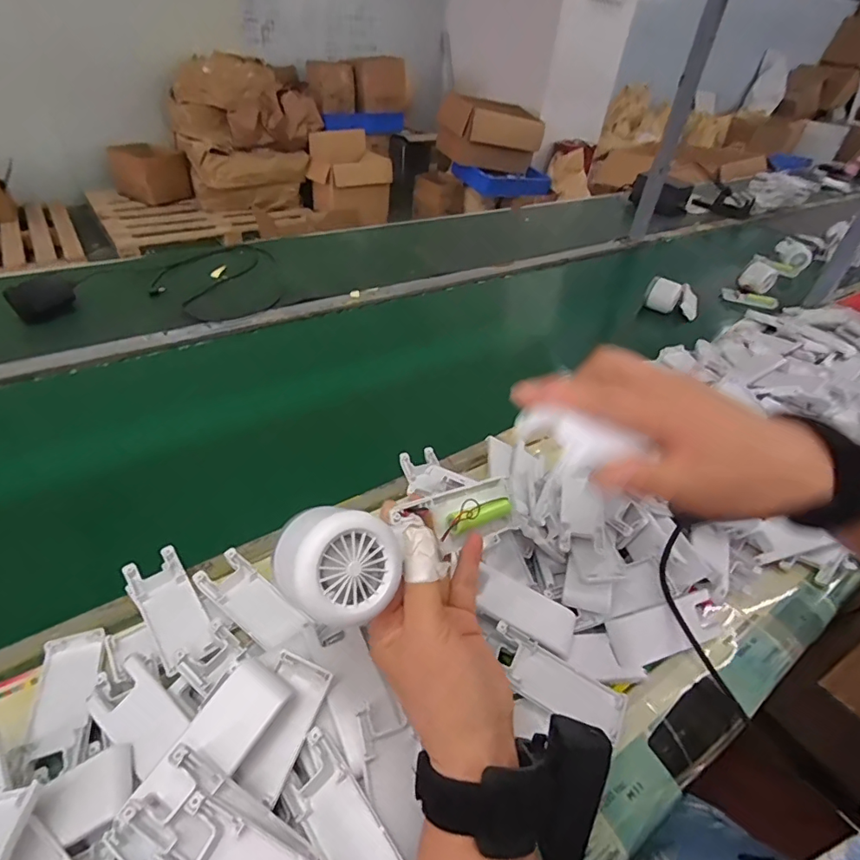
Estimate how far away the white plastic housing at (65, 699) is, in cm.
34.4
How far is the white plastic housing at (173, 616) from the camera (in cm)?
38.5
